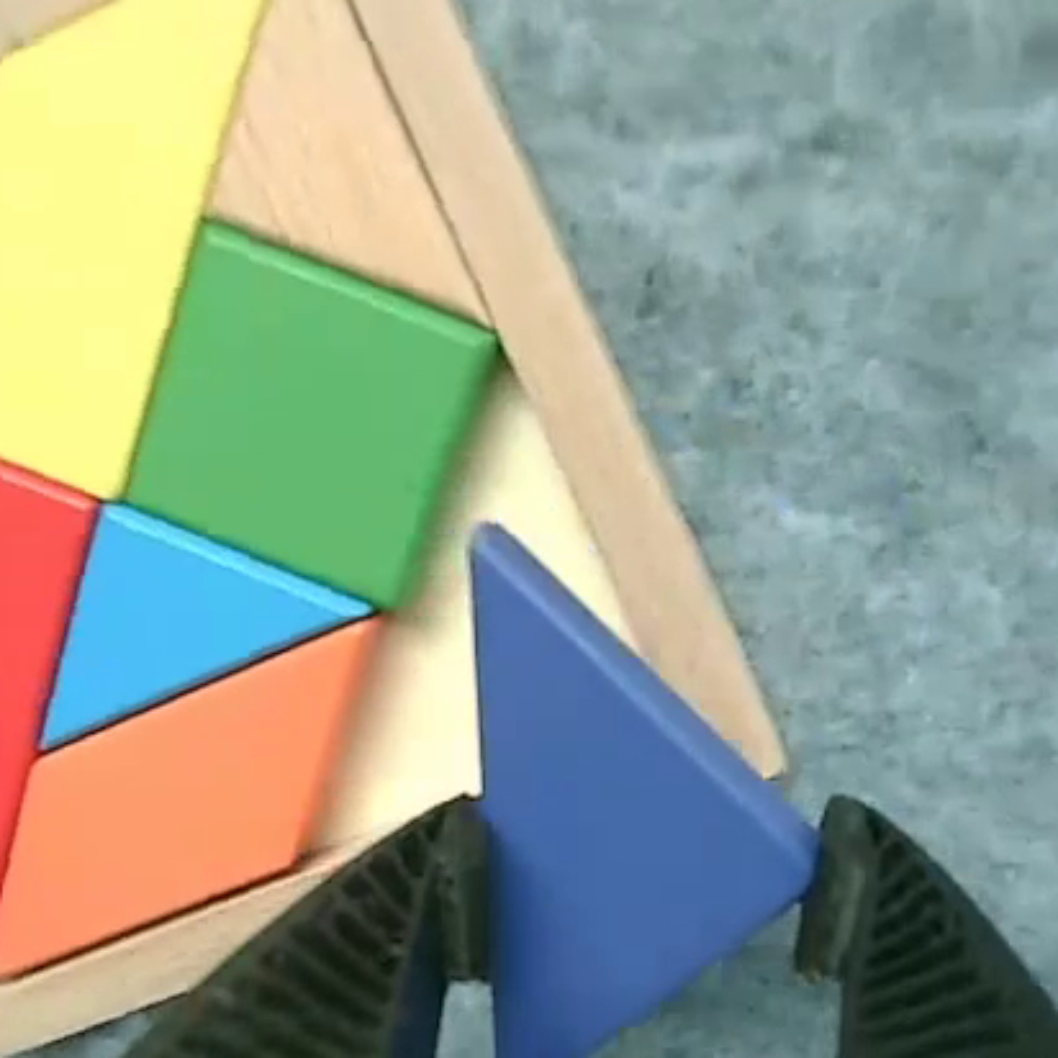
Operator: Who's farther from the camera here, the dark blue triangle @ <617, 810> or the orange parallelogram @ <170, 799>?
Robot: the orange parallelogram
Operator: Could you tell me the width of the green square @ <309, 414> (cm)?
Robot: around 4 cm
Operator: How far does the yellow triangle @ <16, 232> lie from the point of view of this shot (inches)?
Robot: around 6 in
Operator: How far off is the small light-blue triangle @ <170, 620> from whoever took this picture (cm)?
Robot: around 15 cm
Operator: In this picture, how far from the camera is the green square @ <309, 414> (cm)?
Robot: around 14 cm
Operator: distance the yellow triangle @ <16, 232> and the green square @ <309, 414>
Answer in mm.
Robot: around 41 mm
